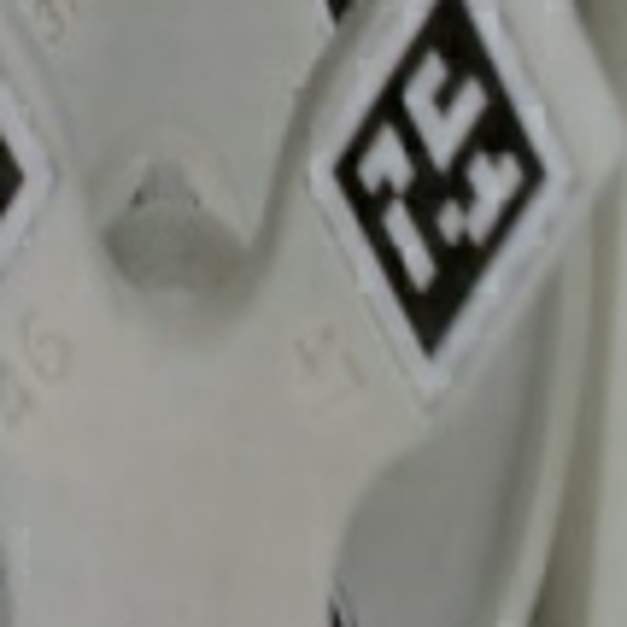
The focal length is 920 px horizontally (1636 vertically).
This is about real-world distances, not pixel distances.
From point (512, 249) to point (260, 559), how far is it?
0.04m

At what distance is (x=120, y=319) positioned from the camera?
0.11 metres

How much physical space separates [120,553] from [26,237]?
0.03 meters

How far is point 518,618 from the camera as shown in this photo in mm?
237

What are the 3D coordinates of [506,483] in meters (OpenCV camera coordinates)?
(0.049, 0.024, 0.240)

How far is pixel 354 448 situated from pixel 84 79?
0.381ft

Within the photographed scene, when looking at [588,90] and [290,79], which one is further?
[290,79]

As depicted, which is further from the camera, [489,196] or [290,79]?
[290,79]

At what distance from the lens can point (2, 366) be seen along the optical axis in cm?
11.1

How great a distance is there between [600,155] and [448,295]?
0.02m

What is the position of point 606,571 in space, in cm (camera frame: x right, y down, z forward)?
(6.9, 3.4, 22.5)

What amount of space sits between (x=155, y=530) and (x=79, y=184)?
26 millimetres

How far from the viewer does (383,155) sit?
114 millimetres

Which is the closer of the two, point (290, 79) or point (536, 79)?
point (536, 79)

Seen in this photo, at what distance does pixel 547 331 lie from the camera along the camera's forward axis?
0.23 meters

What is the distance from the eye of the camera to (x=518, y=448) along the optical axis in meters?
0.24

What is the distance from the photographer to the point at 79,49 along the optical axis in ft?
0.69

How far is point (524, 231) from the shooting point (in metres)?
0.12

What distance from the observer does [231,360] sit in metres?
0.11

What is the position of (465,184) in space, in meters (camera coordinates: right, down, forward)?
(0.019, -0.009, 0.116)
